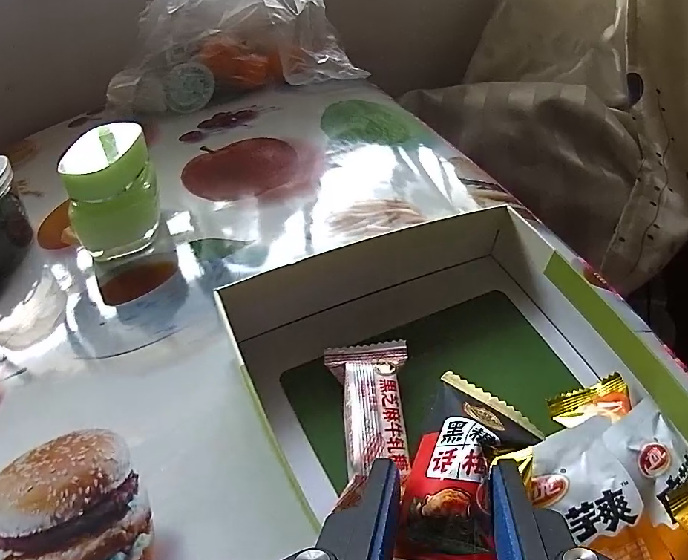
Depth ordering question: the plastic bag @ column 236, row 8 in front of the pink-and-white bar @ column 373, row 409 relative to the camera? Write 1 for yes and 0 for no. Answer: 0
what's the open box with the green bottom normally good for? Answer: holding or storing small items
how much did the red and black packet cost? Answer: can't tell from the photo
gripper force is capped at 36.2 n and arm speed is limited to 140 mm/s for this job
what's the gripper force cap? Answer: 36.2 n
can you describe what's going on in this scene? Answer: a gripper is reaching over an open box with a few wrapped snacks in it, set on a table with a shiny food-print cover. a small green container and part of a dark jar are off to the left, and a clear plastic bag with something orange inside sits at the back. some beige fabric hangs on the right.
